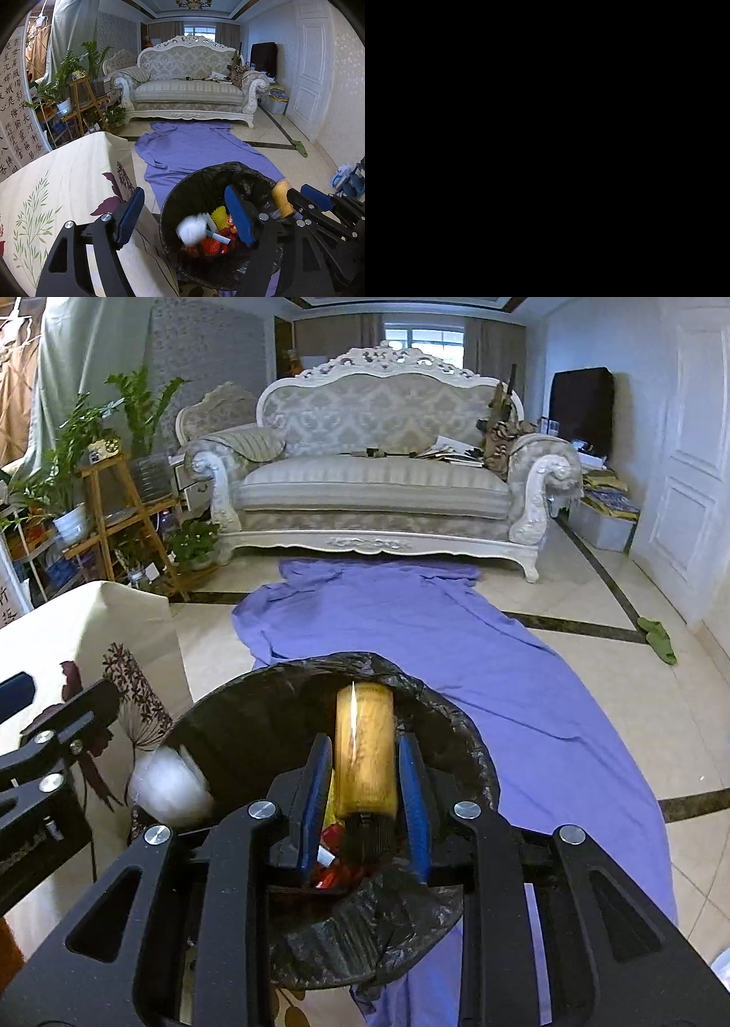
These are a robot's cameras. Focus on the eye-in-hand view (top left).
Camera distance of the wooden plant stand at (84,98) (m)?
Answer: ~1.026 m
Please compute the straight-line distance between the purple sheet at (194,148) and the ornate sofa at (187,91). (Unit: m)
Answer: ~0.621 m
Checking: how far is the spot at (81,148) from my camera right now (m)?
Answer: ~0.277 m
